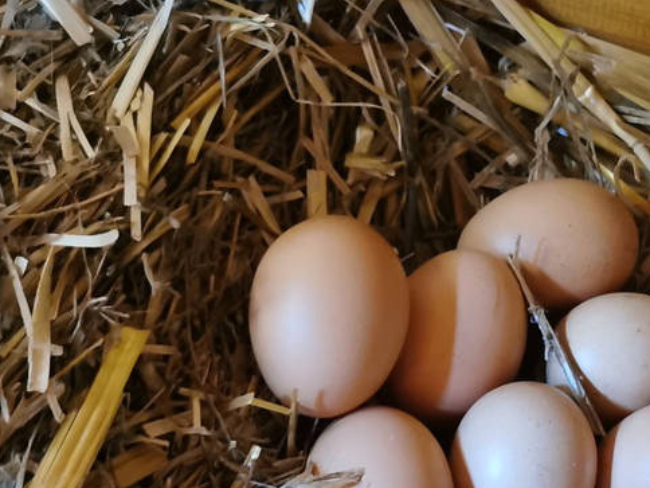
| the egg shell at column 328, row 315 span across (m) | 0.043 |
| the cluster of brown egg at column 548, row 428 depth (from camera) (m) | 0.429 |
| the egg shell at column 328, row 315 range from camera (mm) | 414 |
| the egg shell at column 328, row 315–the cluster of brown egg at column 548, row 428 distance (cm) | 6.8 |
